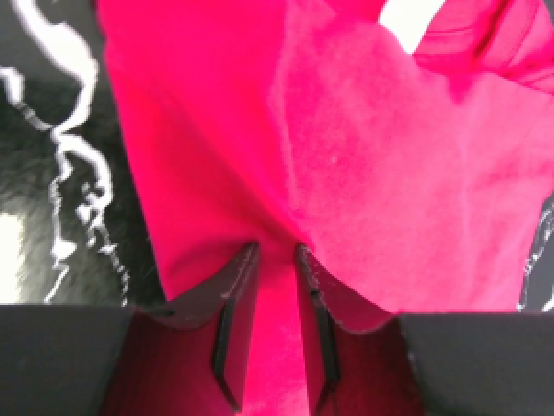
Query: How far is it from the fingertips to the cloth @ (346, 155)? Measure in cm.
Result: 5.5 cm.
